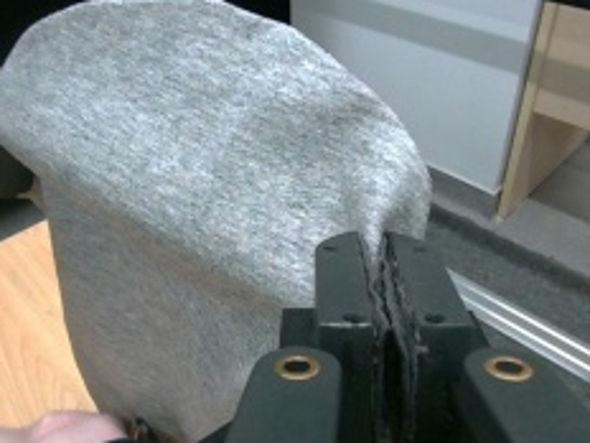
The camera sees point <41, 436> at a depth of 7.6 inches.
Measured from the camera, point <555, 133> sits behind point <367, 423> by 54.9 inches.
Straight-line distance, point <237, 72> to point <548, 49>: 49.1 inches.
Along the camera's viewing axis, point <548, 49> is 47.2 inches out.
